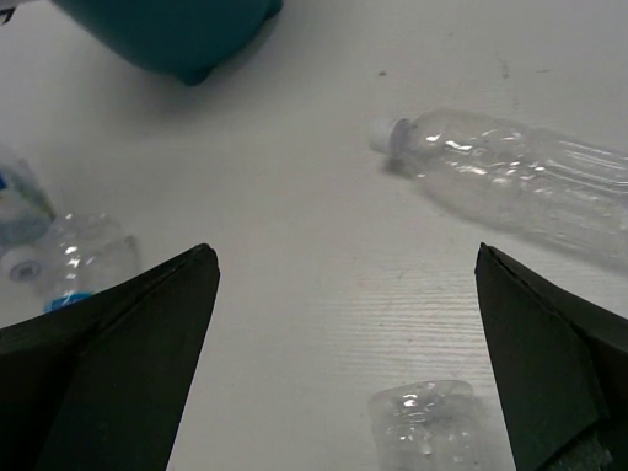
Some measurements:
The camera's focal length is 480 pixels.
From the wrist camera's view, on which side of the gripper, left or right, could another object sit while sharing the bottle @ column 594, row 202's side? -> Right
If the bottle @ column 594, row 202 is dragged toward the white cap @ column 20, row 265, which side of the bottle @ column 594, row 202 trails, right or left? -> Right
If this photo were printed and then turned round through a full circle, which side would the white cap @ column 20, row 265 be on, left or right? -> Left
